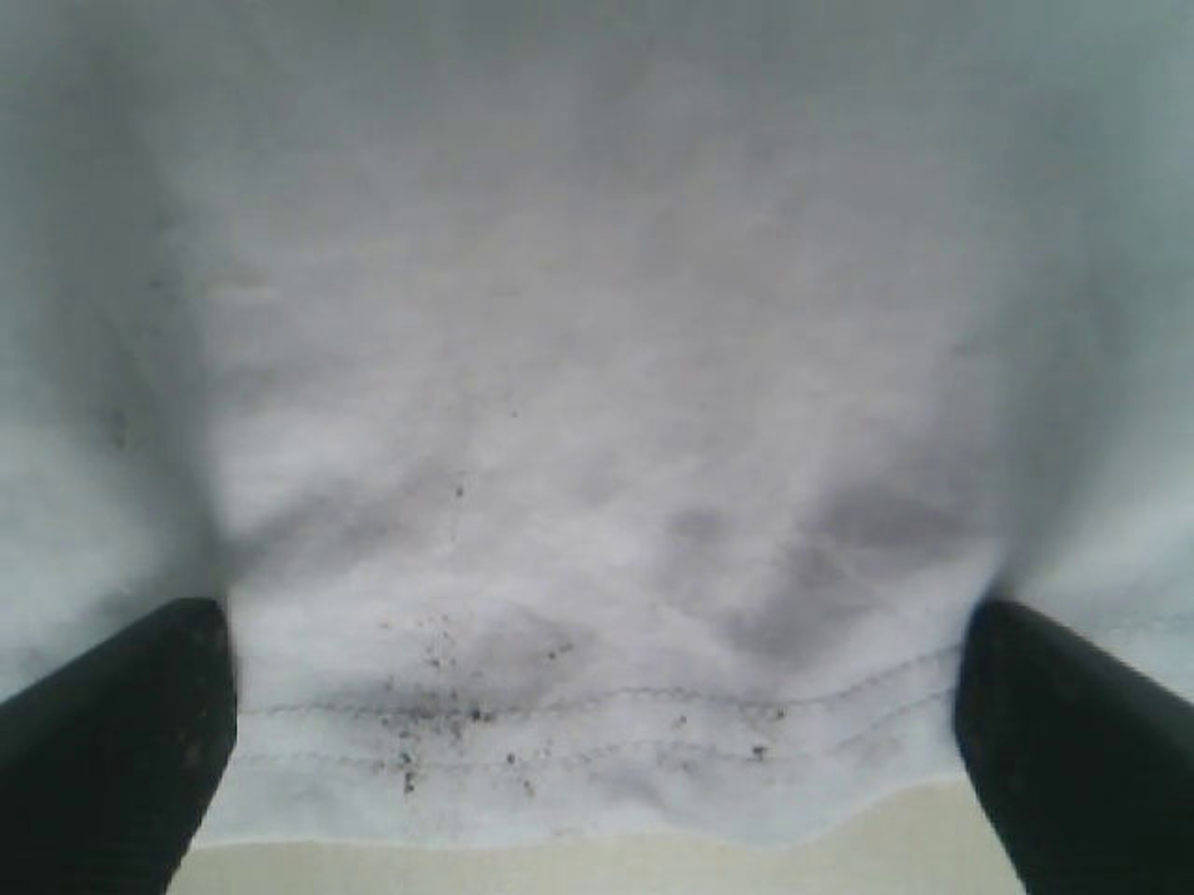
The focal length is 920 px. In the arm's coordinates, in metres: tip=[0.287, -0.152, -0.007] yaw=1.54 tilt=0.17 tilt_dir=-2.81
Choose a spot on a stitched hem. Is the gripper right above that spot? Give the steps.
Stitched hem: pixel (618, 776)
Spot straight below the gripper: (606, 668)
Offset right in the image ≈ 0.001 m
Offset up in the image ≈ -0.014 m
Image right, in the arm's axes = (cos(yaw), sin(yaw)) = (cos(1.54), sin(1.54)) = (0.031, 1.000)
Image up, in the arm's axes = (-sin(yaw), cos(yaw)) = (-1.000, 0.031)
Move = offset right × image right + offset up × image up = 0.001 × (0.031, 1.000) + (-0.014) × (-1.000, 0.031) = (0.014, 0.001) m
Target = tip + move = (0.287, -0.152) + (0.014, 0.001) = (0.301, -0.151) m
Distance to move = √(0.014² + 0.001²) = 0.014 m
Lined up (within 0.02 m)? 0.014 < 0.02, so yes
